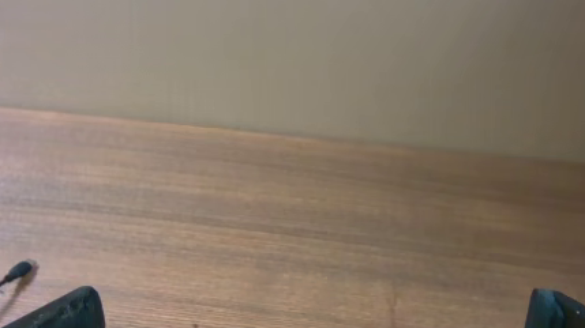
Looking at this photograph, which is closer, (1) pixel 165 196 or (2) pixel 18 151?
(1) pixel 165 196

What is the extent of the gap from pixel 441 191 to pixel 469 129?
0.144 m

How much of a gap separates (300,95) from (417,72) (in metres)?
0.163

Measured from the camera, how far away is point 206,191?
19.36 inches

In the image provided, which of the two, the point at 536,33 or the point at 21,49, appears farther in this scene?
the point at 21,49

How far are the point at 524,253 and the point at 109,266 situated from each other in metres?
0.381

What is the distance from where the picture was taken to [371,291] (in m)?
0.367

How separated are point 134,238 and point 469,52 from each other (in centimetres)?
46.0

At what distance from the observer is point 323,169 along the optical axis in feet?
1.801

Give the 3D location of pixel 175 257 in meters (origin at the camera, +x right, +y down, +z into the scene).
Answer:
(-0.100, 0.081, 0.392)

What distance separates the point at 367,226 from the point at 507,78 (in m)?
0.308

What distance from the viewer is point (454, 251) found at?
1.380ft

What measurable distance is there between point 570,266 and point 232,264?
0.319 m

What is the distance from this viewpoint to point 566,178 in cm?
56.7

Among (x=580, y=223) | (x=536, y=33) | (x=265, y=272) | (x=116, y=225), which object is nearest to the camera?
(x=265, y=272)

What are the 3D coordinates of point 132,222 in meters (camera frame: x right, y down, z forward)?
(-0.151, 0.056, 0.434)

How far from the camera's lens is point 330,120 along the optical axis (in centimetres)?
62.8

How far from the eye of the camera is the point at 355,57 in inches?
22.99

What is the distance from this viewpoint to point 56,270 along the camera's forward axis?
0.372 meters

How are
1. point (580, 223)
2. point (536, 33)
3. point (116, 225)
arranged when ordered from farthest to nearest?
point (536, 33) > point (580, 223) > point (116, 225)

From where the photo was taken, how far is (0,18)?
23.84 inches

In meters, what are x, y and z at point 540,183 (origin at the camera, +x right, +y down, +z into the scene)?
(0.324, 0.025, 0.555)
